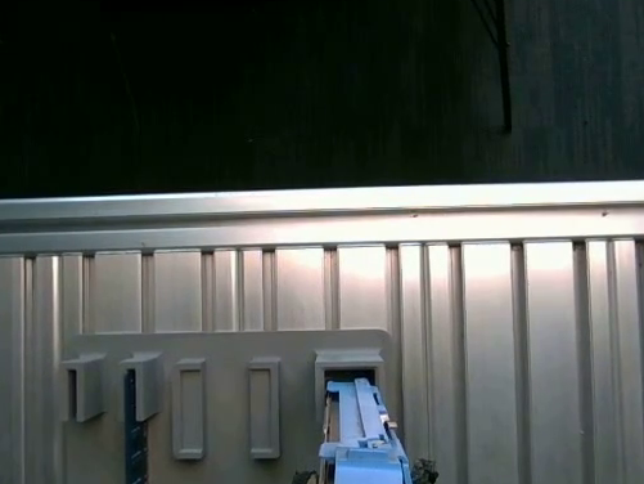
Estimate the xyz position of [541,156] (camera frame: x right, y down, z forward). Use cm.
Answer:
(47.4, -18.4, 110.1)

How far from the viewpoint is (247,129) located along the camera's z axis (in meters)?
1.139

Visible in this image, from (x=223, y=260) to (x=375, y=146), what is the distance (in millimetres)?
843

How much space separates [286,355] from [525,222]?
0.566 ft

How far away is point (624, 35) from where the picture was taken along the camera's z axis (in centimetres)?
112.2

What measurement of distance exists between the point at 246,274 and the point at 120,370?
0.093 metres

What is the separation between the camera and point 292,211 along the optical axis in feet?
1.068

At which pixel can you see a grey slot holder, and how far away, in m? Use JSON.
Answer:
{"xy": [348, 366], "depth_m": 0.283}

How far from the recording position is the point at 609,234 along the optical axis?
32.0 cm

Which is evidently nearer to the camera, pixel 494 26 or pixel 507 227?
pixel 507 227

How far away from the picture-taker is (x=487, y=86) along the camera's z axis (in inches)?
44.11

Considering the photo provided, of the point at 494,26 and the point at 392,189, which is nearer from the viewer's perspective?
the point at 392,189

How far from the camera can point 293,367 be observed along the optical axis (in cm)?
30.8

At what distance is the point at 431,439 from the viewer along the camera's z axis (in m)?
0.311

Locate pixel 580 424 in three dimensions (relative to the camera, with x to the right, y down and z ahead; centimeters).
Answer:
(16.3, 11.4, 31.0)

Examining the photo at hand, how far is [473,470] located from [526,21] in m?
1.090

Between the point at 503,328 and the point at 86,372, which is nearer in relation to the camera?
the point at 86,372

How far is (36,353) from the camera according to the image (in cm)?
32.3
